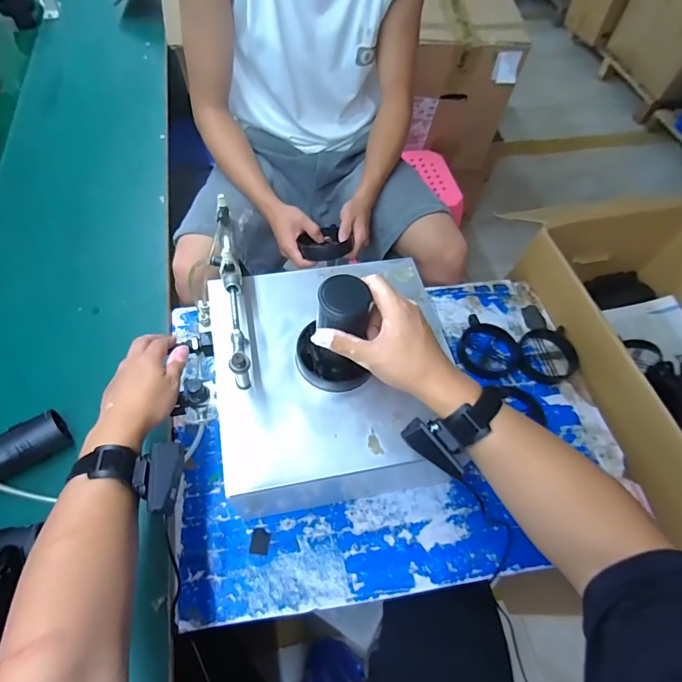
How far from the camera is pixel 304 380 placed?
50.1cm

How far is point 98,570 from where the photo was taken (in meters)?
0.31

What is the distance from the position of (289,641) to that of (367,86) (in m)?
1.38

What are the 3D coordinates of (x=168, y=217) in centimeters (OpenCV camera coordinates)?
(-36.2, -25.1, 87.0)

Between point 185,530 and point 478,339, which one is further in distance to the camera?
point 478,339

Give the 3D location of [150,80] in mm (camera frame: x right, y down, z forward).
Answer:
(-505, -676, 1125)

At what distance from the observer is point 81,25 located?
1.28 metres

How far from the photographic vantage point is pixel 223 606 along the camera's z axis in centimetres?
49.3

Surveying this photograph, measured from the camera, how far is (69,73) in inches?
44.64

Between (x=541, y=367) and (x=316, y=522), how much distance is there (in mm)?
470

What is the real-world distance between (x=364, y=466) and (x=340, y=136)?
28.06 inches

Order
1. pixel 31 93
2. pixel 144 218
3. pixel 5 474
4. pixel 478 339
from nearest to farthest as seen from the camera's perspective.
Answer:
pixel 5 474
pixel 478 339
pixel 144 218
pixel 31 93

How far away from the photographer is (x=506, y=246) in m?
1.87

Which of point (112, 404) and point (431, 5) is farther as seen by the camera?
point (431, 5)

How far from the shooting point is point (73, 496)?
34.7cm

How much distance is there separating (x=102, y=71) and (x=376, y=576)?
138.9 centimetres

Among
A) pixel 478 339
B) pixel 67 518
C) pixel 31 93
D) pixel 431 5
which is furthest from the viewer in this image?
pixel 431 5

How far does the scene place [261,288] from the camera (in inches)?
22.75

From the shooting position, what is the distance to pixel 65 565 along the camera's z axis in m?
0.30

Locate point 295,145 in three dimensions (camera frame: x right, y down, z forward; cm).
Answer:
(-9.8, -39.3, 87.9)

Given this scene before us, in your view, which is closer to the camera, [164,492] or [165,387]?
[164,492]

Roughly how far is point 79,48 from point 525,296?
1.38 m

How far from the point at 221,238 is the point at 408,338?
290mm
